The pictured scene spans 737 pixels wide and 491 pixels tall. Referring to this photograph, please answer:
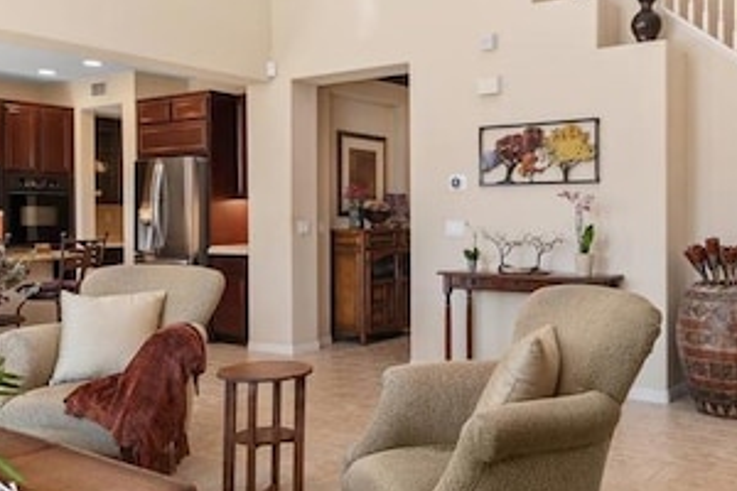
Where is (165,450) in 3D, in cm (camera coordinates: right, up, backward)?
(-83, -87, -366)

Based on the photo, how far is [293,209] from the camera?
6.98 metres

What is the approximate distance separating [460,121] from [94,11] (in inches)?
107

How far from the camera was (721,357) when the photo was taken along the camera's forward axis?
4.24 meters

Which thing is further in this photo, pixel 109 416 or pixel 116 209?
pixel 116 209

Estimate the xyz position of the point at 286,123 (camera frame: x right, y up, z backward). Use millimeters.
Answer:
(-681, 1080, -7012)

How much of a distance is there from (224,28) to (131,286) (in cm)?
309

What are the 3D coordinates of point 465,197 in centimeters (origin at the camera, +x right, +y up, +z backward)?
(75, 37, -587)

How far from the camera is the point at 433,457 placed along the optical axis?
102 inches

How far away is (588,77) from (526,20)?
2.20 feet

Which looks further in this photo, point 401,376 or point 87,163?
point 87,163

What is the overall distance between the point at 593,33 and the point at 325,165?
11.2 feet

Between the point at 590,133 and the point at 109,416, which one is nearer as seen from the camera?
the point at 109,416

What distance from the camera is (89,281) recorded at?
4422 mm

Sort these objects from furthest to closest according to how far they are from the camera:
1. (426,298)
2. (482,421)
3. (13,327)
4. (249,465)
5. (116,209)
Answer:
(116,209) > (426,298) > (13,327) > (249,465) > (482,421)

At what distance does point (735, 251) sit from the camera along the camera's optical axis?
4.26 metres

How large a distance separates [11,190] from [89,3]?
12.8 ft

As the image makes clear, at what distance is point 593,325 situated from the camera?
7.99ft

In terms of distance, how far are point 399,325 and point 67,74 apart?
420 centimetres

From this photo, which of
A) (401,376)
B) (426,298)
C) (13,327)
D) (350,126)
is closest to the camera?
(401,376)

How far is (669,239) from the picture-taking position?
480cm

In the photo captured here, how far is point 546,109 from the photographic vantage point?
211 inches

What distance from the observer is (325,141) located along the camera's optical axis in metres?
7.82
